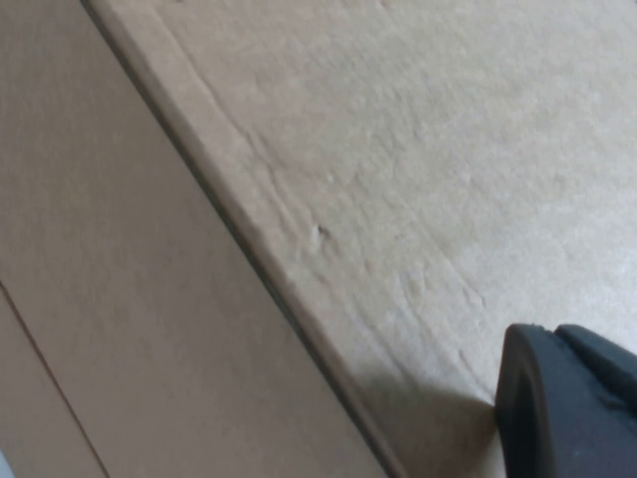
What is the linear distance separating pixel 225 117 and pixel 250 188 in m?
0.019

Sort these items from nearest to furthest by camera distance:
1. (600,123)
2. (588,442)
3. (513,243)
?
(588,442)
(513,243)
(600,123)

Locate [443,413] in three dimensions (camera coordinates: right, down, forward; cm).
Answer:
(2.6, 3.4, 12.3)

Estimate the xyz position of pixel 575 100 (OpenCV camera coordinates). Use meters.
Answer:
(0.108, -0.061, 0.251)

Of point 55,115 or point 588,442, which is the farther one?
point 55,115

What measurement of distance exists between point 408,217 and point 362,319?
0.122 ft

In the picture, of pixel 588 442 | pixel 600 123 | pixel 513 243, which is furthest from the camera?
pixel 600 123

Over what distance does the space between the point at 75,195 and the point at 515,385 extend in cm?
12.8

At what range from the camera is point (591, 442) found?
0.067m

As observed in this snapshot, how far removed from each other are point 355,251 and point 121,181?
0.194ft

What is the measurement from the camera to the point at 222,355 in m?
0.138

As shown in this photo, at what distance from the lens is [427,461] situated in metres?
0.114

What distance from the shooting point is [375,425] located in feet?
0.370

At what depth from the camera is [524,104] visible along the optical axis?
22.2 cm

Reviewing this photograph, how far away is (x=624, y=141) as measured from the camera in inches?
10.10

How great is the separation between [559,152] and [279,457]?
15.1cm

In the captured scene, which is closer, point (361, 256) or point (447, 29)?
point (361, 256)

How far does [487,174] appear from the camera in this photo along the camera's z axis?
0.183 meters

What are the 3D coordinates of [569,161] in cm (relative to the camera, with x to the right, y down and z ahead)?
(9.3, -3.1, 21.9)

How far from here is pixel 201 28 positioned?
0.146 m

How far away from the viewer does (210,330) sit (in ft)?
0.453

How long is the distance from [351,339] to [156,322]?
0.193 feet
